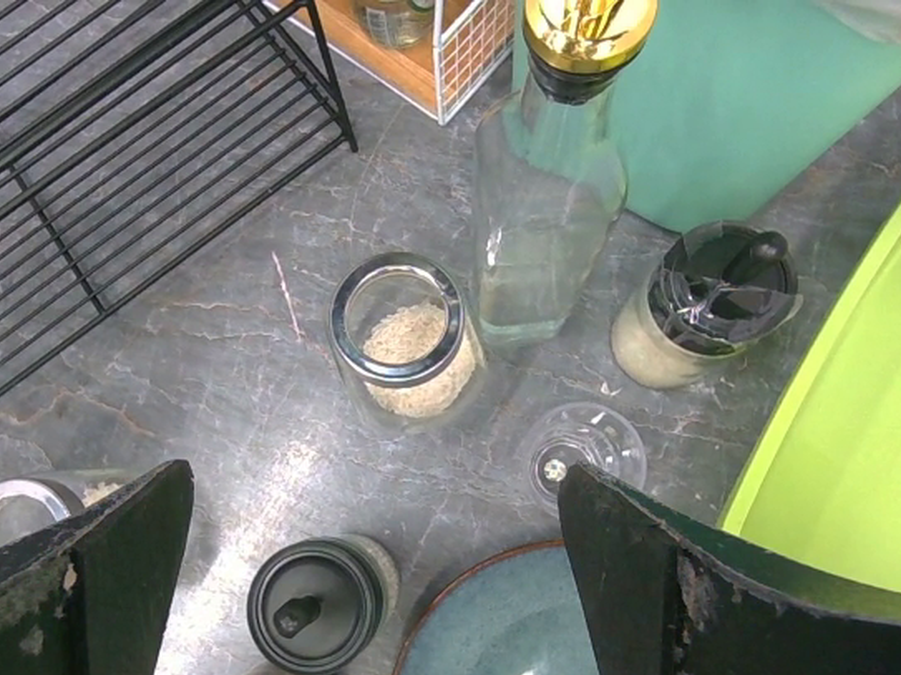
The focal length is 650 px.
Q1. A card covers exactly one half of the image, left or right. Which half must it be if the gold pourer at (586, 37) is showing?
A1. Left.

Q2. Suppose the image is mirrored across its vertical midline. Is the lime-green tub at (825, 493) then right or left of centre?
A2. Left.

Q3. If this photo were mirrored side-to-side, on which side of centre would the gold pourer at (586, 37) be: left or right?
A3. Left.

